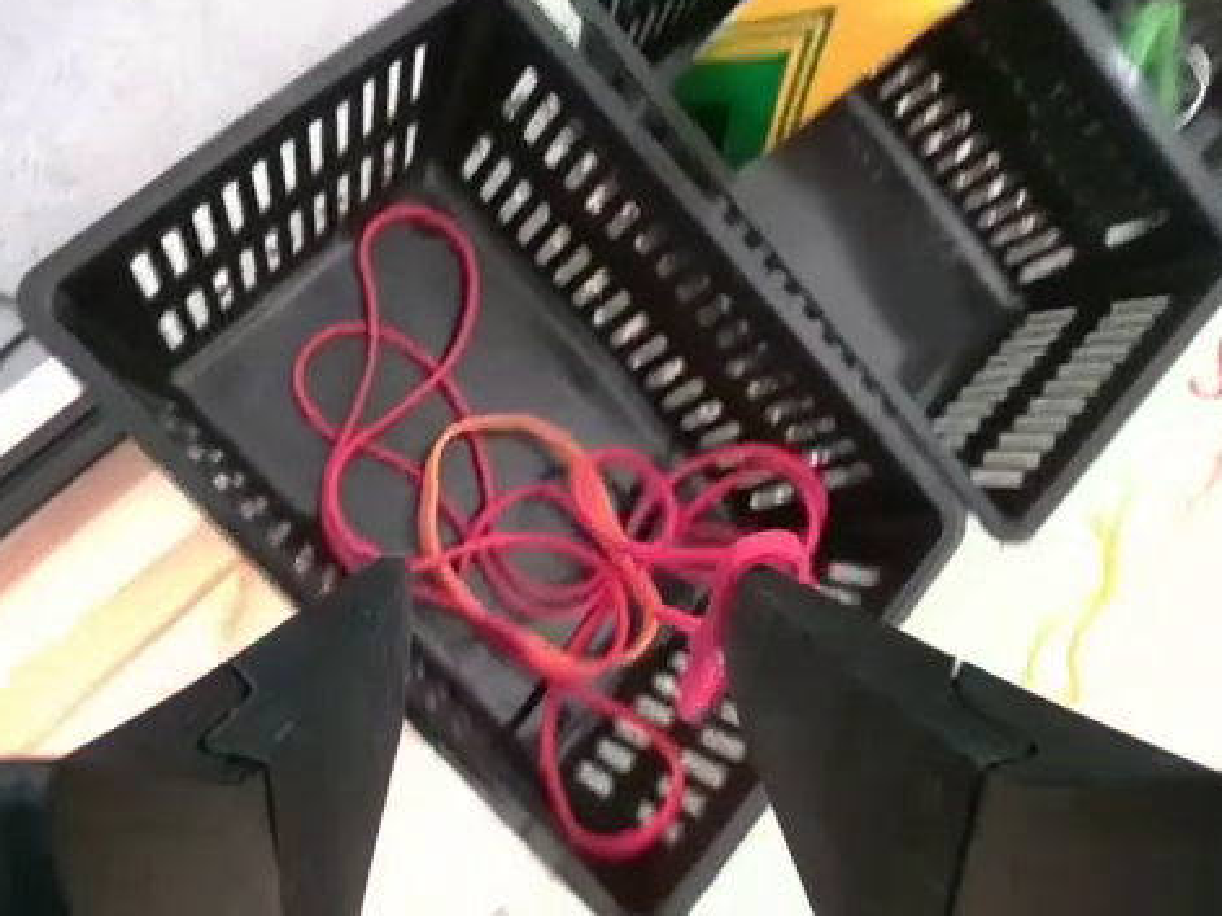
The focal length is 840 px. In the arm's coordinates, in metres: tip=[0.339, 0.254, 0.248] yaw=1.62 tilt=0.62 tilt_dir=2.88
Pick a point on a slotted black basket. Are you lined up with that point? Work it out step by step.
Slotted black basket: at (455, 115)
Spot straight below the gripper: (457, 627)
Error right in the picture ~ -0.006 m
Error up in the picture ~ 0.112 m
Picture right, in the arm's axes = (cos(yaw), sin(yaw)) = (cos(1.62), sin(1.62)) = (-0.049, 0.999)
Picture up, in the arm's axes = (-sin(yaw), cos(yaw)) = (-0.999, -0.049)
Move = error right * picture right + error up * picture up = -0.006 * (-0.049, 0.999) + 0.112 * (-0.999, -0.049) = (-0.112, -0.011) m
Target = tip + move = (0.339, 0.254) + (-0.112, -0.011) = (0.227, 0.243) m
Length of the move = sqrt((-0.112)**2 + (-0.011)**2) = 0.113 m
Lined up (within 0.02 m)? 0.113 >= 0.02, so no
